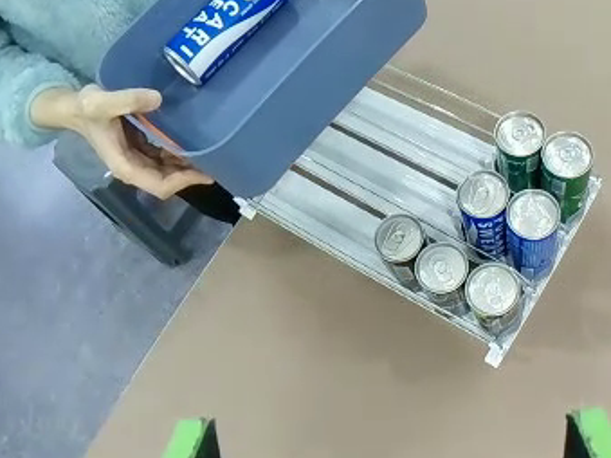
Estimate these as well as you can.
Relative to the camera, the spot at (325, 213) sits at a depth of 80cm.
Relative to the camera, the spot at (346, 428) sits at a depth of 70cm.
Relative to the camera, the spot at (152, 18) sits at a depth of 62cm.
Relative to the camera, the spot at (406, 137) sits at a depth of 80cm.
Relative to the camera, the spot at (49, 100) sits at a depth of 63cm.
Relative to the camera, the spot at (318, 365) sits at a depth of 74cm.
